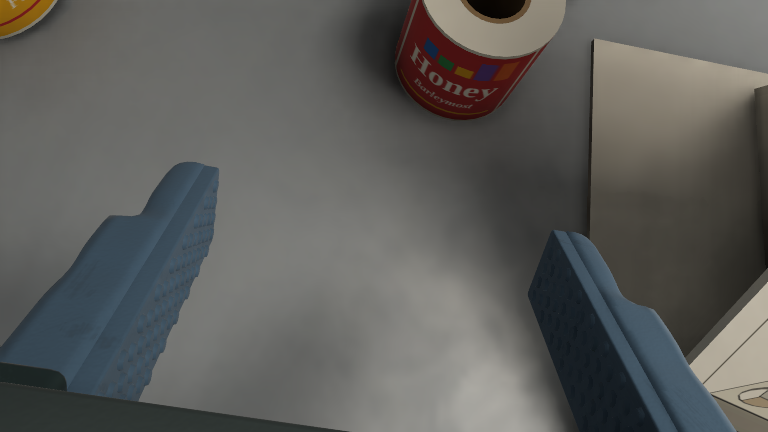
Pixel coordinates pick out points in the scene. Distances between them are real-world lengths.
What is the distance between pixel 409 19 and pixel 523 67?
4.9 cm

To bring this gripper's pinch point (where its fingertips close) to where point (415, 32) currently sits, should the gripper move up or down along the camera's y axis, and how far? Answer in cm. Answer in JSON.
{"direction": "up", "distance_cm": 7.6}

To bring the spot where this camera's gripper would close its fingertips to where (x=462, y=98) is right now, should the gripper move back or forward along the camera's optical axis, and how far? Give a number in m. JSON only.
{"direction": "forward", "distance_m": 0.104}

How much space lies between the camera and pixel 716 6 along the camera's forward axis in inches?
12.52

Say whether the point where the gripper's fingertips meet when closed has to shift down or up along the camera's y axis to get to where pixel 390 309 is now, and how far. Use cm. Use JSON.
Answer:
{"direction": "down", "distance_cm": 3.3}

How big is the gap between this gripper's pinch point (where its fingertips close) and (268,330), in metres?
0.104

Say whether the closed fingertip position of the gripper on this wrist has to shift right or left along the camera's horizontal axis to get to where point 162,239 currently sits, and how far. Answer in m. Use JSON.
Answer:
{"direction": "left", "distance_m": 0.039}

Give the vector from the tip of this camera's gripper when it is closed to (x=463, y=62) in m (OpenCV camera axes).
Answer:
(0.030, -0.061, 0.080)

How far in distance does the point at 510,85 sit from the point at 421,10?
1.96 inches

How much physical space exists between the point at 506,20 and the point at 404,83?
0.058m

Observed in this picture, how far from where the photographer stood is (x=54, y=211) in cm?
23.9

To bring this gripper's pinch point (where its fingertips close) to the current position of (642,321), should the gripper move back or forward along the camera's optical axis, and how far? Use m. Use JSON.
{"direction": "back", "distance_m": 0.032}

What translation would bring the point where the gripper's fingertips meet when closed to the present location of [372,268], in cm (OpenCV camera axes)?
(-0.4, 1.7, 9.9)

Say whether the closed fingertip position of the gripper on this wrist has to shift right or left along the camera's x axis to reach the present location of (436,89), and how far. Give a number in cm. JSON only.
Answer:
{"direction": "right", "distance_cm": 2.2}

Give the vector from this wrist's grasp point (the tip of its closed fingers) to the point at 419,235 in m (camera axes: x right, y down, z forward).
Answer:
(0.015, 0.004, 0.106)

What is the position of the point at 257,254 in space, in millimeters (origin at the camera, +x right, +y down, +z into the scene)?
(-50, 15, 246)

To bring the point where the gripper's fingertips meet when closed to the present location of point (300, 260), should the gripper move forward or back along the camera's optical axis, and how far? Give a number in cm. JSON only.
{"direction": "forward", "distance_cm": 9.6}

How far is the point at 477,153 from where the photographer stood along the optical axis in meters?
0.274

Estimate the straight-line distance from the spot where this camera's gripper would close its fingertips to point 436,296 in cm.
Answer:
10.6

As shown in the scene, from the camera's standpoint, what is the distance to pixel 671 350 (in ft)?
0.376
